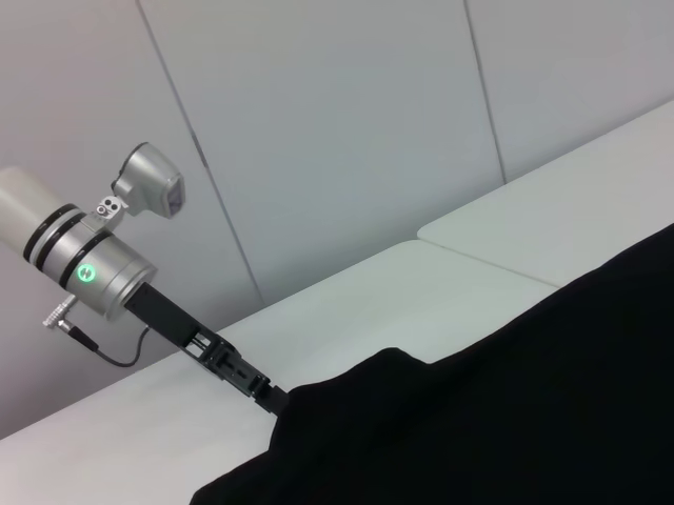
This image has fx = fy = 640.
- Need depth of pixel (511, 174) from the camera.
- 0.917 m
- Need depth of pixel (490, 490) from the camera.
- 0.401 m
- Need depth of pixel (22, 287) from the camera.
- 0.723 m
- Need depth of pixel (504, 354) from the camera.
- 0.519 m
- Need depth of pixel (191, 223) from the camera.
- 0.780 m
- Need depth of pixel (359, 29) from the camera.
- 0.783 m
